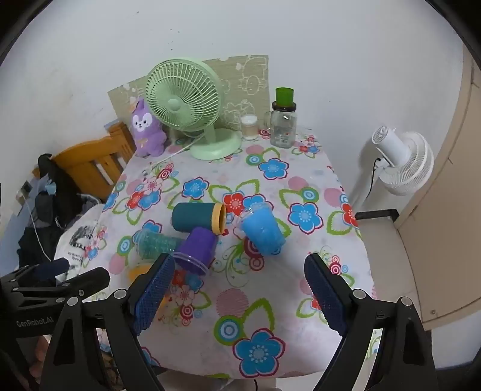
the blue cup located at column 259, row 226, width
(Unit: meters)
0.061 m

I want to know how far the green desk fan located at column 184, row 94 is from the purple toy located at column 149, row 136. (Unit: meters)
0.285 m

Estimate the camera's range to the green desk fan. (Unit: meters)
0.350 m

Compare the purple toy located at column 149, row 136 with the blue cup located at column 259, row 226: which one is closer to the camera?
The blue cup

